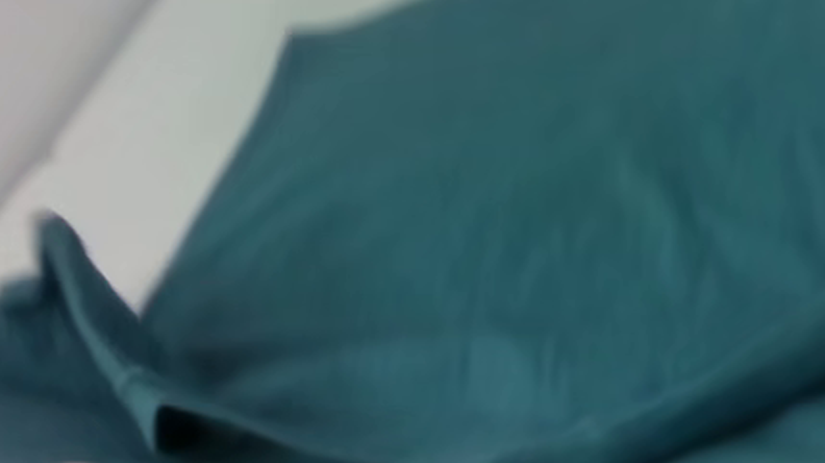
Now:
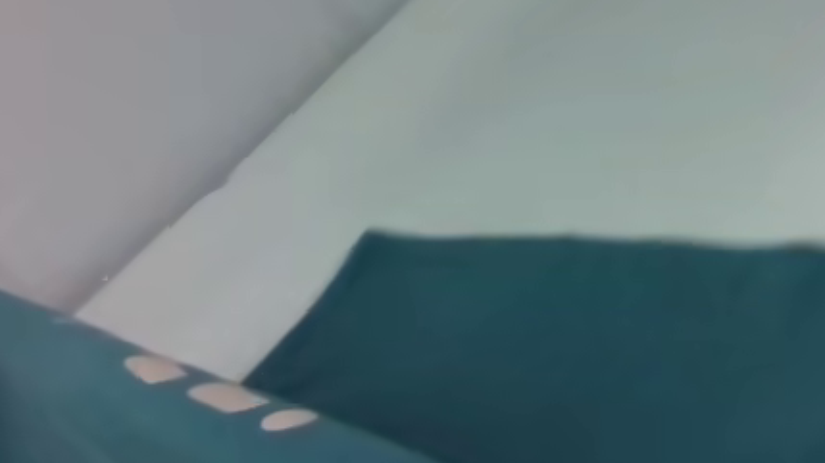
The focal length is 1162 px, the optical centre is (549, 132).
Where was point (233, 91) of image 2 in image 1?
[36, 53]
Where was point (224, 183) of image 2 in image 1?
[46, 156]
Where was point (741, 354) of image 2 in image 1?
[617, 307]
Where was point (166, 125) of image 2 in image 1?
out of view
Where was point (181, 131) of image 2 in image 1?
out of view
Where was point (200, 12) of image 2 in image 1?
out of view
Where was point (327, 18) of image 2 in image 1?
out of view
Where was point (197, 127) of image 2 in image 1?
[1, 100]
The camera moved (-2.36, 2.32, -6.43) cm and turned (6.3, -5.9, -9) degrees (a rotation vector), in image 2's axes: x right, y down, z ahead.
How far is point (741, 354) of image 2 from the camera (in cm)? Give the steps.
In image 1: (617, 307)
Lens distortion: small
Without the rotation = (617, 307) rotated by (-6.3, 5.9, 9) degrees = (701, 461)
Parallax in y = 461 - 354 = 107 px
Pixels from centre = 461 - 132 = 329 px
Depth = (focal length × move down - pixels from centre × move ahead) / parallax = (1162 × 2.32 - 329 × (-6.43)) / 107 = (2695.84 - (-2115.47)) / 107 = 4811.31 / 107 = 45.0 cm
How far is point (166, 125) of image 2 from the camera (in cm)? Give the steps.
In image 1: out of view, so can't triangulate
Depth by eye ≈ 103.0 cm
